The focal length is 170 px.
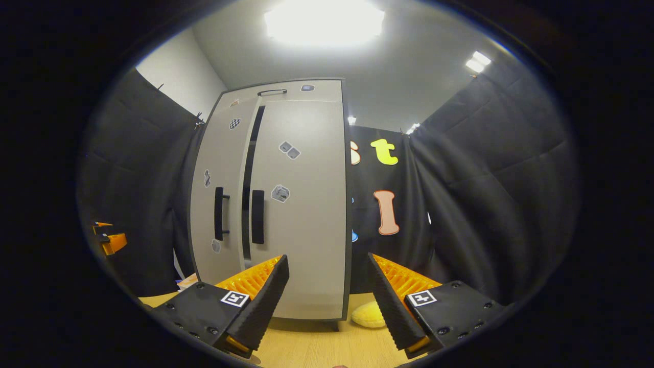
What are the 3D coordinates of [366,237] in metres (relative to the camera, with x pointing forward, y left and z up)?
(0.892, -0.223, -0.326)

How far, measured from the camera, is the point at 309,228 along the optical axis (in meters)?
0.39

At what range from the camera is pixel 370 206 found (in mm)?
948

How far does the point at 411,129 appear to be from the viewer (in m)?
1.28

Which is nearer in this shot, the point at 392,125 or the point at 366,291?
the point at 366,291

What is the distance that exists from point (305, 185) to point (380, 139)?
100.3cm

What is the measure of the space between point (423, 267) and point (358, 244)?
0.53 metres

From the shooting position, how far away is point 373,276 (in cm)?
11.9

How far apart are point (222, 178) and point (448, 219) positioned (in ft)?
3.64

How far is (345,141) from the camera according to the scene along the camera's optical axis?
42.8cm

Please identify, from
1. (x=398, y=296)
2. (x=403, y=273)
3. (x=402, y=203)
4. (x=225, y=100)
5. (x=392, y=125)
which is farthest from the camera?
(x=392, y=125)

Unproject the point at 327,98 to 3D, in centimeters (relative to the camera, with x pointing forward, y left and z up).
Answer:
(52.1, 0.3, 37.0)

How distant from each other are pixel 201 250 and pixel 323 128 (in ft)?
1.93

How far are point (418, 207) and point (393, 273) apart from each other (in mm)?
1029

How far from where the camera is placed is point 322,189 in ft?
1.34

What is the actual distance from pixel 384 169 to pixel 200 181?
1044 millimetres

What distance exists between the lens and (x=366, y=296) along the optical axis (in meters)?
0.76

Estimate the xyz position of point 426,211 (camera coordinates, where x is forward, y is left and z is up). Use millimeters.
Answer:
(955, -668, -180)

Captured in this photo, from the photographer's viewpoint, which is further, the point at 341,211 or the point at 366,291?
the point at 366,291

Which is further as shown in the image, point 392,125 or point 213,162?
point 392,125

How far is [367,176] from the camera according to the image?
3.368 ft

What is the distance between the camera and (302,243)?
1.257 ft

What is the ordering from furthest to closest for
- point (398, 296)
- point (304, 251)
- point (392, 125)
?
point (392, 125) → point (304, 251) → point (398, 296)
